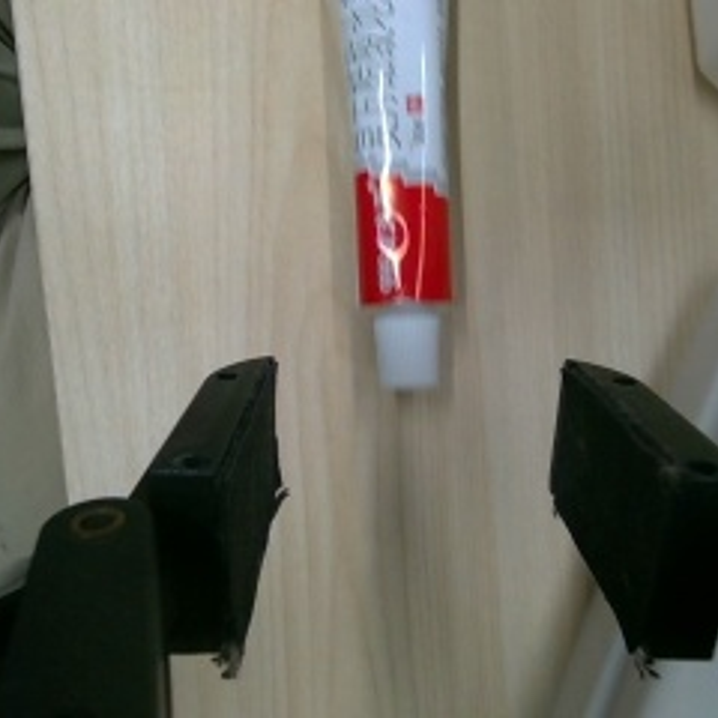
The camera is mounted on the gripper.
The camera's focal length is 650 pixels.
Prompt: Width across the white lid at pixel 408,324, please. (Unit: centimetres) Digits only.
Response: 1.3

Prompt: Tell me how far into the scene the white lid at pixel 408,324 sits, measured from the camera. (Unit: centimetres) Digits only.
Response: 14.3

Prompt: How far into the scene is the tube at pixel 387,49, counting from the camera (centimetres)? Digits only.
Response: 14.0

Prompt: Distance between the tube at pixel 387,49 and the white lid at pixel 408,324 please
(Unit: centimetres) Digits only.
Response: 6.0

